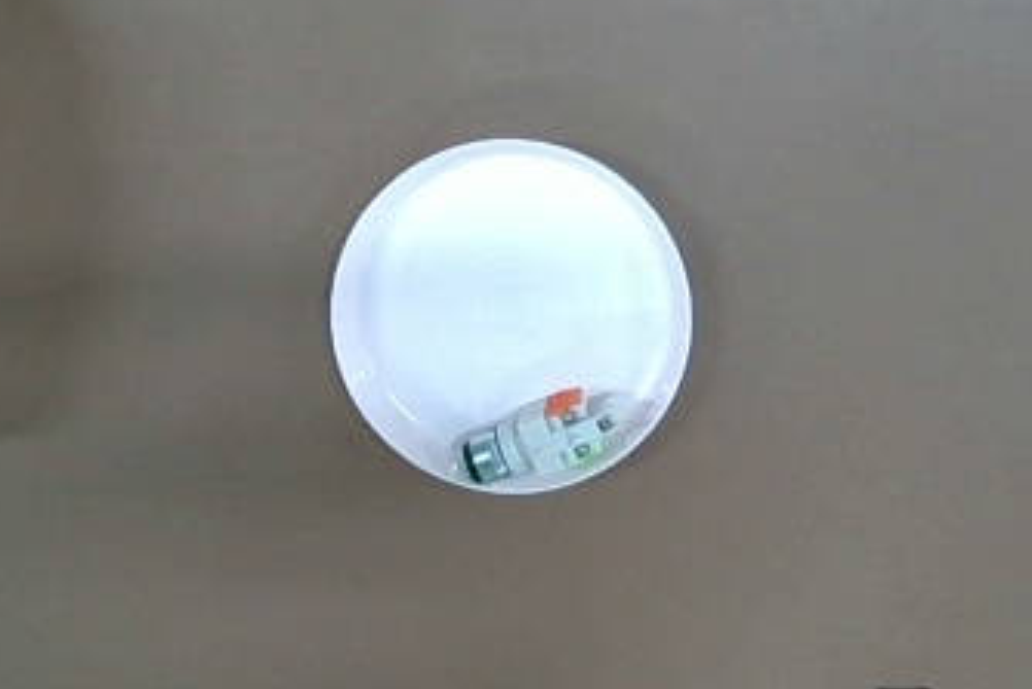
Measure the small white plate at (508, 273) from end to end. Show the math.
Physical span ~ 18.3 cm
Endpoints: (332, 316), (690, 316)
Apparent span = 690 - 332 = 358 px
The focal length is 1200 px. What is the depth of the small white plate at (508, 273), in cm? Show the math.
Distance = focal length * physical span / apparent span = 1200 * 18.3 / 358 = 61.3 cm
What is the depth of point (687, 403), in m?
0.635
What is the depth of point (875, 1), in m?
0.599
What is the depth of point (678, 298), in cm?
61.5
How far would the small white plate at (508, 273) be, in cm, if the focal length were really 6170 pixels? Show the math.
Distance = focal length * physical span / apparent span = 6170 * 18.3 / 358 = 315.4 cm
